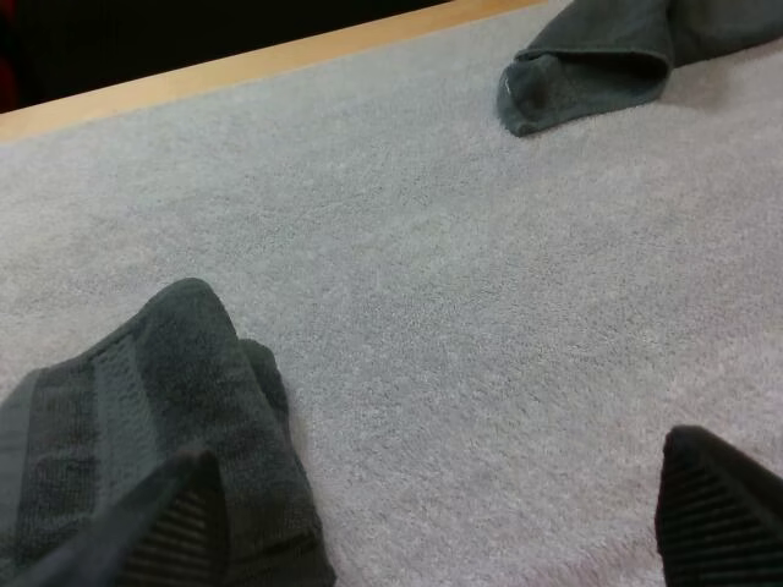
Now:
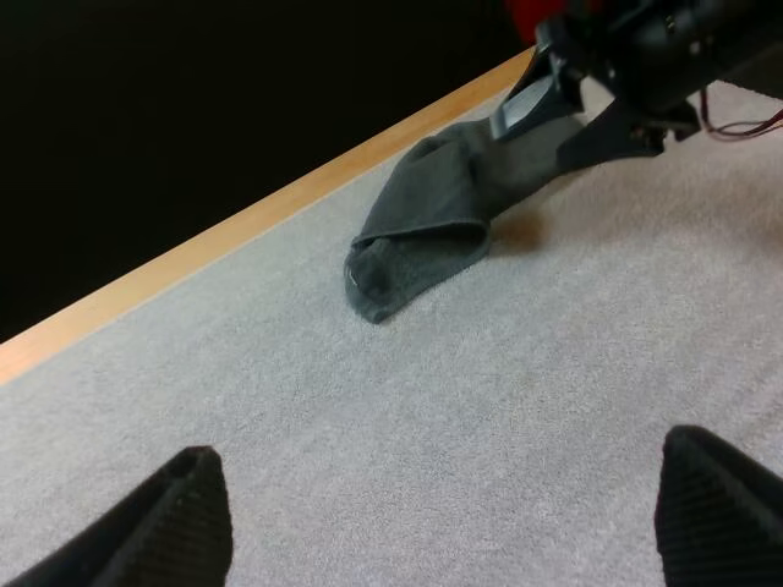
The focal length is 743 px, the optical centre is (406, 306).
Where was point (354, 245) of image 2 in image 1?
[517, 57]
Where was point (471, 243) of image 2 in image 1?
[644, 84]
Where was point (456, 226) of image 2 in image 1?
[635, 59]
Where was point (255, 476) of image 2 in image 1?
[360, 237]
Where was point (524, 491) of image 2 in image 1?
[633, 315]
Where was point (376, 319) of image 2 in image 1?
[520, 132]
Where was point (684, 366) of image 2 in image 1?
out of view
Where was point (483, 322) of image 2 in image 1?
[635, 159]
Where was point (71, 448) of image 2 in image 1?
[193, 172]
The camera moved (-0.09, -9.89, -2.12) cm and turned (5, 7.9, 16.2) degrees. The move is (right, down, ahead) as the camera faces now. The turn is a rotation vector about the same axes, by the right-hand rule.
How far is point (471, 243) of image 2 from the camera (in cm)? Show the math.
Match in image 1: (644, 84)
Lens distortion: small
Corrected for the turn = (644, 84) rotated by (-5, -7.9, -16.2) degrees = (474, 117)
Disparity in y = 117 - 243 = -126 px
Pixels from centre = 117 - 306 = -189 px
Depth = (focal length · move down - pixels from centre · move ahead) / disparity = (743 · (-9.89) - (-189) · (-2.12)) / (-126) = (-7348.27 - 400.68) / (-126) = -7748.95 / (-126) = 61.5 cm
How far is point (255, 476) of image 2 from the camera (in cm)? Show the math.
Match in image 1: (360, 237)
Lens distortion: small
Corrected for the turn = (360, 237) rotated by (-5, -7.9, -16.2) degrees = (249, 331)
Disparity in y = 331 - 476 = -145 px
Pixels from centre = 331 - 306 = 25 px
Depth = (focal length · move down - pixels from centre · move ahead) / disparity = (743 · (-9.89) - 25 · (-2.12)) / (-145) = (-7348.27 - (-53)) / (-145) = -7295.27 / (-145) = 50.3 cm
